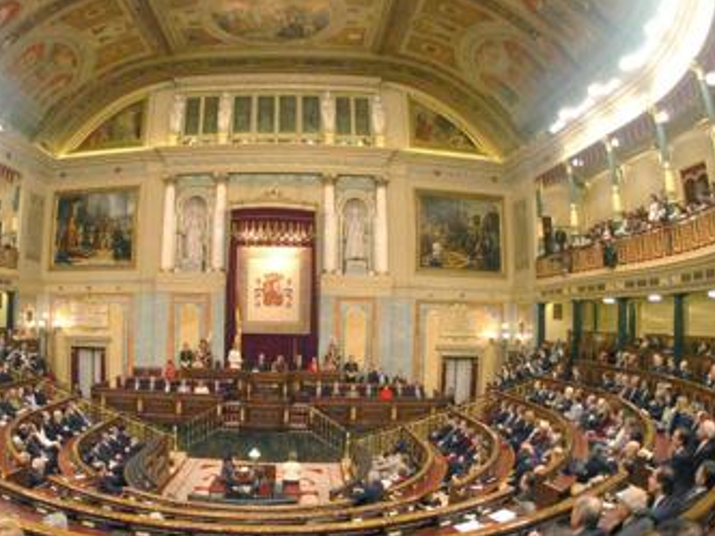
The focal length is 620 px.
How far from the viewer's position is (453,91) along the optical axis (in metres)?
23.4

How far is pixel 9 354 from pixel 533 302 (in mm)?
17099

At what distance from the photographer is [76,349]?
21325 millimetres

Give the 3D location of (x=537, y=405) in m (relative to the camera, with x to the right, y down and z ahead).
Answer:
(3.63, 2.89, 13.85)

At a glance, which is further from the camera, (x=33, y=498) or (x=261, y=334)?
(x=261, y=334)

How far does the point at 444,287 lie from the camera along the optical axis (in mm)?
22998

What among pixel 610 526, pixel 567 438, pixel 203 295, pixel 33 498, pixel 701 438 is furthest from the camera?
pixel 203 295

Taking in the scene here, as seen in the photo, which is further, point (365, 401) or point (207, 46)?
point (207, 46)

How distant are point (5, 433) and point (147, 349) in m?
11.4

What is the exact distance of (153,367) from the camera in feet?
67.9

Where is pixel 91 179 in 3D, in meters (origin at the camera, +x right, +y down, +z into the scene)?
(-9.98, -3.33, 21.86)

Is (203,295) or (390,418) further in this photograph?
(203,295)

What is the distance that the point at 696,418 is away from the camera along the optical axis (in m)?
9.79

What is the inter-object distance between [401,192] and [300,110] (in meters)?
4.80

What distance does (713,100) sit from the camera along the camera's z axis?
1502 centimetres

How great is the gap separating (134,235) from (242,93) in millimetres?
6634

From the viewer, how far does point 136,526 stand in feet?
16.8

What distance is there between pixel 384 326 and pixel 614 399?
10.4m

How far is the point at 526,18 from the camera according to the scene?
1826 centimetres

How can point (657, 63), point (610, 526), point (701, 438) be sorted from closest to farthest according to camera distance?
point (610, 526)
point (701, 438)
point (657, 63)

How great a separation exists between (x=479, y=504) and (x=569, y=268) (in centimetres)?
1395

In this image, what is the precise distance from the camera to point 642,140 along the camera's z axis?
59.8 ft

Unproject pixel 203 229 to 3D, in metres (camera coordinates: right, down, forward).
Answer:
(-5.63, -1.41, 21.87)
